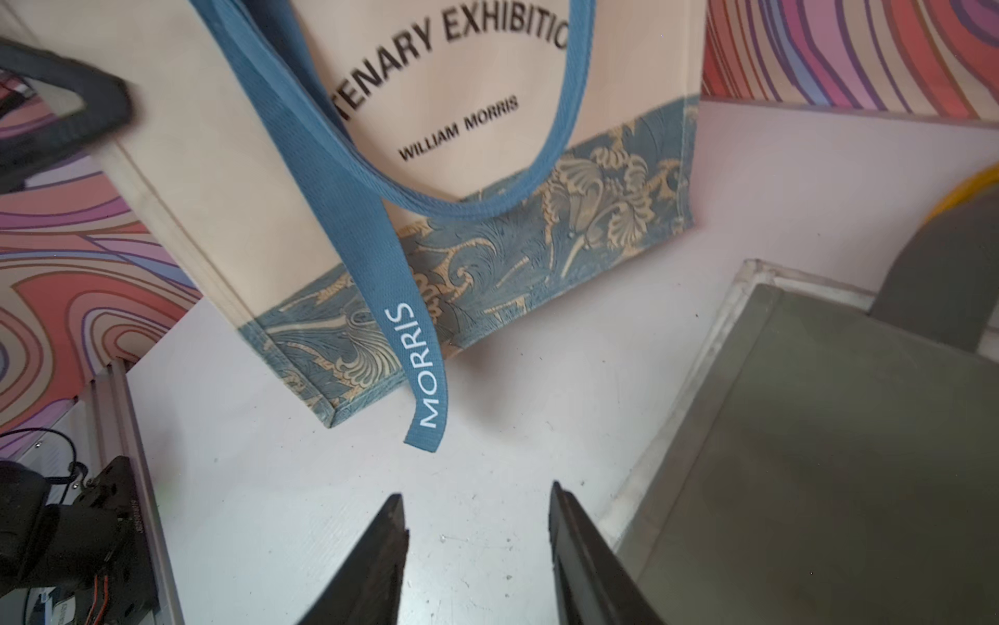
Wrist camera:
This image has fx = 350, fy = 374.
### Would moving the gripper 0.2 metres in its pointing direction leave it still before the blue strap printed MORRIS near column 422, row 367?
No

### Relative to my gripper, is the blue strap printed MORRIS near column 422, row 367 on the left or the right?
Left

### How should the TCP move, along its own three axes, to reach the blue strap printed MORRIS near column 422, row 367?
Left: 0.043 metres, down: 0.050 metres, forward: 0.134 metres

